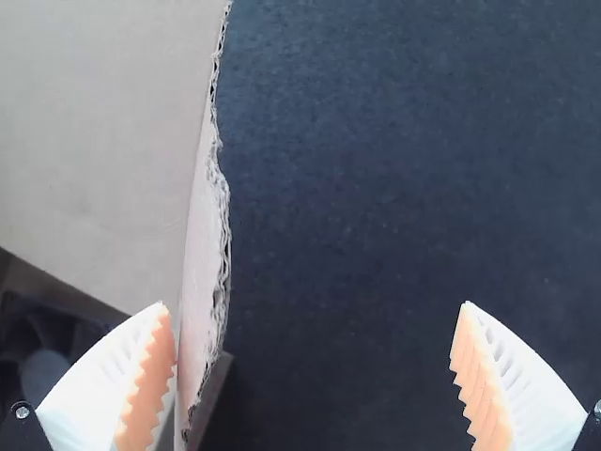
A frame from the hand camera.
Prompt: distance camera point (x=238, y=89)
[a] 495 millimetres [b] 220 millimetres [c] 330 millimetres
Response: c

Prompt: Please tell me the depth of point (x=346, y=426) as seen from the camera.
[a] 523 millimetres [b] 264 millimetres
Response: b

Prompt: Camera-to-point (x=380, y=308) range?
[a] 577 millimetres [b] 283 millimetres
Response: b

